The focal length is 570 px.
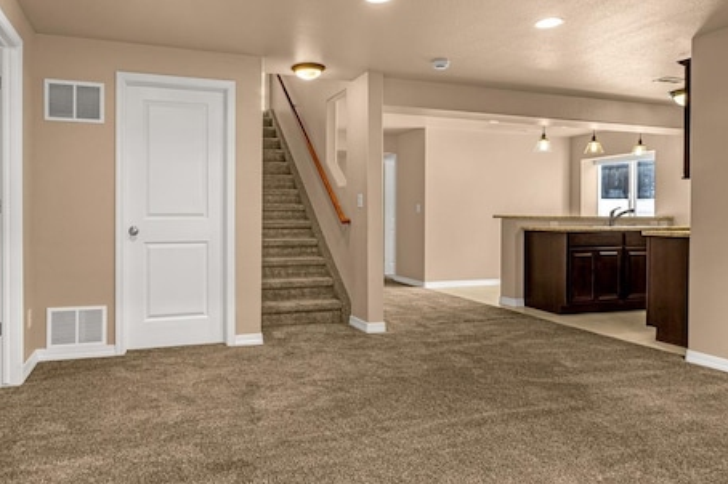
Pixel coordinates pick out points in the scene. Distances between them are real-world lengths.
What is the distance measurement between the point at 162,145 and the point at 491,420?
2.97 metres

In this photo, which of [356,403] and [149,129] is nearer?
[356,403]

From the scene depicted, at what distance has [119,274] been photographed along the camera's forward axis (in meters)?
4.01

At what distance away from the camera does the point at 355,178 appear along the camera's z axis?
532 centimetres

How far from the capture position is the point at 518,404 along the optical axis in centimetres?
323

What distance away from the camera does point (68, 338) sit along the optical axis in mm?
3902

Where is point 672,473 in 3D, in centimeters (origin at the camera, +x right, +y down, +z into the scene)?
(121, 91, 244)

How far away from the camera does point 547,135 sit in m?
9.22

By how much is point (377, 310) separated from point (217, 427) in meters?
2.54

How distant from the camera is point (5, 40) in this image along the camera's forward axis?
9.97 feet

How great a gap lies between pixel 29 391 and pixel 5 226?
97cm

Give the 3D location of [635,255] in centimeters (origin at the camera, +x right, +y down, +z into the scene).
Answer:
(293, 13, 653)

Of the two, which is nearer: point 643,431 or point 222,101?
point 643,431

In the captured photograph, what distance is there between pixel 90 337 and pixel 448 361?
2.57 m

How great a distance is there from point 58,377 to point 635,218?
6864mm

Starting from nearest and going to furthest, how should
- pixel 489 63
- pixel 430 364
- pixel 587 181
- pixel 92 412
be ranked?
1. pixel 92 412
2. pixel 430 364
3. pixel 489 63
4. pixel 587 181

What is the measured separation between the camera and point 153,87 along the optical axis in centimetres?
412

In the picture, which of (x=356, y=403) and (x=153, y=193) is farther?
(x=153, y=193)

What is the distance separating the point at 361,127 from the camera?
516 centimetres

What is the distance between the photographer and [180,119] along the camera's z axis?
4.23m

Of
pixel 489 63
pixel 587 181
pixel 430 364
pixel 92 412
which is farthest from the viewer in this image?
pixel 587 181

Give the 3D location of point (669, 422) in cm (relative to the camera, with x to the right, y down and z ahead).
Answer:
(150, 89, 304)

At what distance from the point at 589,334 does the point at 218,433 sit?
3667 millimetres
